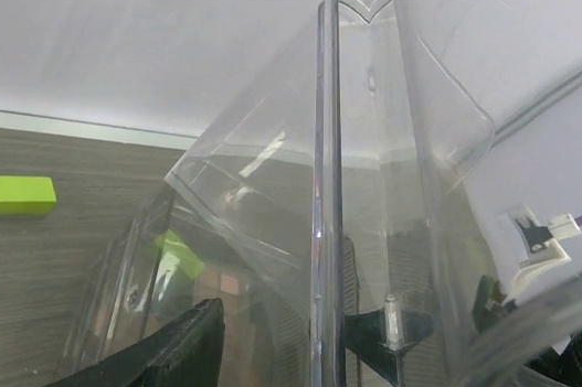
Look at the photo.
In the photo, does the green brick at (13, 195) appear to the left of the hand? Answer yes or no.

yes

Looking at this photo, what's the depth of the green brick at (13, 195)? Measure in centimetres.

around 38.9 cm

